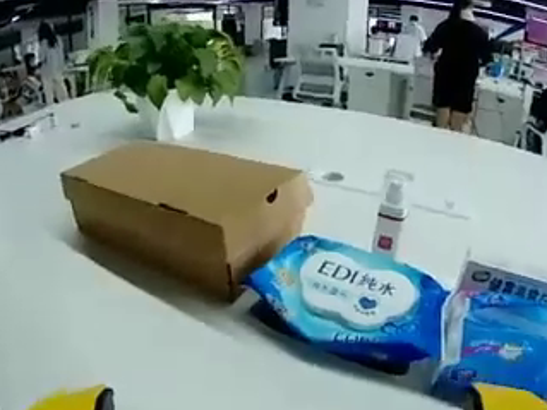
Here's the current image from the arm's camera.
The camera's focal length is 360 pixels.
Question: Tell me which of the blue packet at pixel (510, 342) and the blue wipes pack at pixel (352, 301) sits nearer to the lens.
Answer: The blue packet

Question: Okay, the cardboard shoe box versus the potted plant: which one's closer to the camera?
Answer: The cardboard shoe box

